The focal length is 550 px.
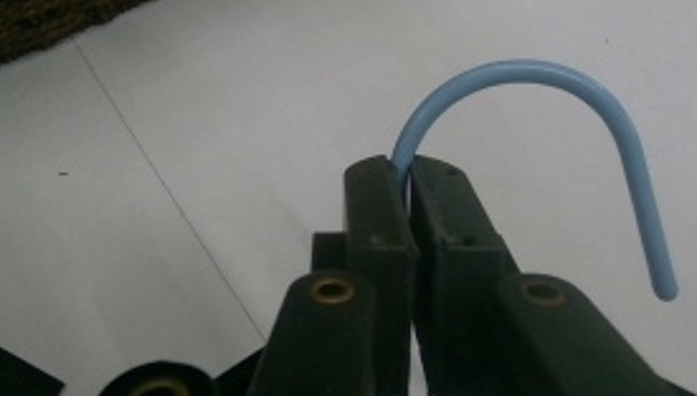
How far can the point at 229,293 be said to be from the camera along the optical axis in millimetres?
199

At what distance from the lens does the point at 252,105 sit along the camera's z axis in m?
0.234

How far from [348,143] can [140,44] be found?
0.338 feet

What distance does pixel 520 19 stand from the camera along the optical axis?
0.270 metres

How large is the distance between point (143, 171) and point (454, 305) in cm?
17.1

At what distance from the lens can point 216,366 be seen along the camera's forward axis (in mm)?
188

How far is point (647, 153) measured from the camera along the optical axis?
243 mm

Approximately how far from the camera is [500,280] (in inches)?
2.97

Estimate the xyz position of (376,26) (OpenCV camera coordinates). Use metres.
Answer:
(0.013, -0.081, 0.259)

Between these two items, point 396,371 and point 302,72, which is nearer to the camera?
point 396,371

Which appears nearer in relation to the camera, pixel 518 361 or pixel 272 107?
pixel 518 361

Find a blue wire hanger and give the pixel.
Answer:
[528, 72]

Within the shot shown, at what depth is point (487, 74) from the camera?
0.098m

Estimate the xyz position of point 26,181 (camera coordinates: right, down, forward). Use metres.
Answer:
(-0.123, -0.006, 0.209)

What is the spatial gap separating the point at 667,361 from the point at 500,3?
0.581 ft

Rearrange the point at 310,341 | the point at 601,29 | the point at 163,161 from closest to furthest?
the point at 310,341, the point at 163,161, the point at 601,29

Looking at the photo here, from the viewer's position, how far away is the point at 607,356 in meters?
0.060

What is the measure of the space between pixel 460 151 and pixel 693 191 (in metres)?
0.103
